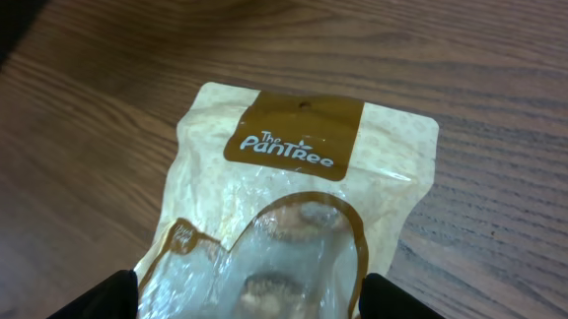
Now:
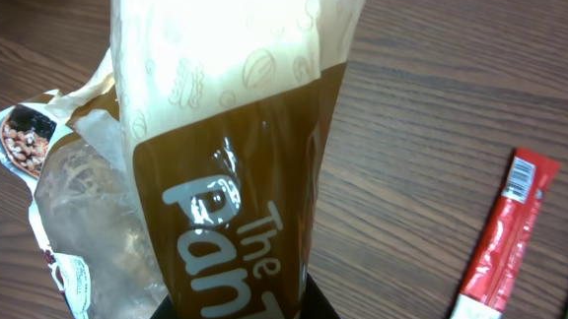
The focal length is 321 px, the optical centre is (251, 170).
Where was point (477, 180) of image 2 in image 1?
out of view
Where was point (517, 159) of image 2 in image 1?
out of view
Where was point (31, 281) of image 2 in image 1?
out of view
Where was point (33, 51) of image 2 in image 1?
[155, 119]
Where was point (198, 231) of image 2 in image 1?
moved
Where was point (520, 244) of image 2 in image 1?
out of view
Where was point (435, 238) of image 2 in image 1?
out of view
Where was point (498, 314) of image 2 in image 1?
out of view
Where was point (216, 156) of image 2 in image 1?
moved
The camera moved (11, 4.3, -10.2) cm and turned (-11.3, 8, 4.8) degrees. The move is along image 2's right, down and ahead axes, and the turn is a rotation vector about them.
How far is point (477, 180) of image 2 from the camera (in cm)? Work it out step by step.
In image 1: out of view, so can't triangulate
Depth by eye: about 25.5 cm
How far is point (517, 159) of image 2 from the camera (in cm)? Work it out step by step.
In image 1: out of view, so can't triangulate
Depth by eye: about 25.1 cm
